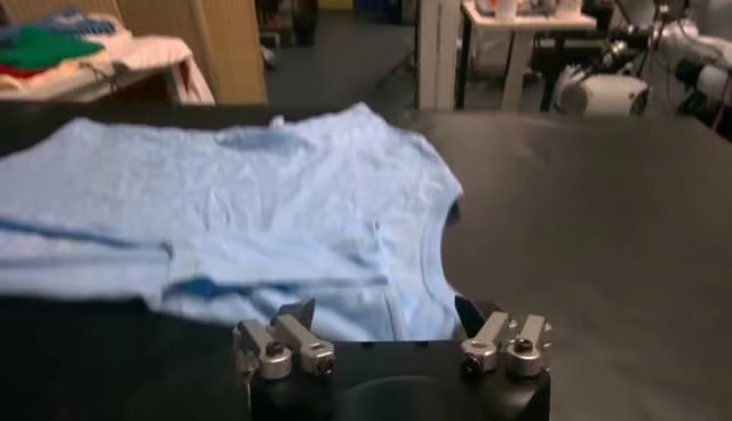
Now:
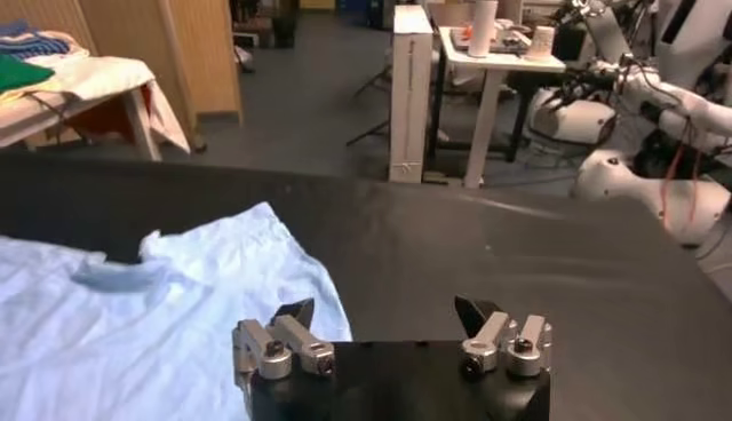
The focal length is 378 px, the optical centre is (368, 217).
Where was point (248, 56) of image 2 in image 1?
[271, 54]
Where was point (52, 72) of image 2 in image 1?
[102, 46]
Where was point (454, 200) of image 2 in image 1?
[495, 119]
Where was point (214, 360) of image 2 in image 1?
[283, 229]
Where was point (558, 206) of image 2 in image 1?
[600, 120]
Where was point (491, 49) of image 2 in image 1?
[518, 12]
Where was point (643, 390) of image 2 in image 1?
[703, 245]
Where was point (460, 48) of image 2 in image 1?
[487, 13]
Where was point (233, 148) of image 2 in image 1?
hidden
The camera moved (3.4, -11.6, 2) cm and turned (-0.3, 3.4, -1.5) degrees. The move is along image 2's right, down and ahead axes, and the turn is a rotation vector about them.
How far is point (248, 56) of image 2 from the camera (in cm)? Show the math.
In image 1: (271, 54)
Lens distortion: small
Corrected for the turn = (271, 54) rotated by (0.3, -3.4, 1.5) degrees = (251, 46)
Parallax in y = 46 − 56 = -10 px
Pixels from centre = 46 − 217 = -171 px
Depth = (focal length × move down − pixels from centre × move ahead) ÷ parallax = (378 × (-11.6) − (-171) × 2) ÷ (-10) = (-4384.8 − (-342)) ÷ (-10) = -4042.8 ÷ (-10) = 404.3 cm
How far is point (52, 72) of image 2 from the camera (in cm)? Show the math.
In image 1: (102, 46)
Lens distortion: small
Corrected for the turn = (102, 46) rotated by (0.3, -3.4, 1.5) degrees = (71, 28)
Parallax in y = 28 − 72 = -44 px
Pixels from centre = 28 − 217 = -189 px
Depth = (focal length × move down − pixels from centre × move ahead) ÷ parallax = (378 × (-11.6) − (-189) × 2) ÷ (-44) = (-4384.8 − (-378)) ÷ (-44) = -4006.8 ÷ (-44) = 91.1 cm
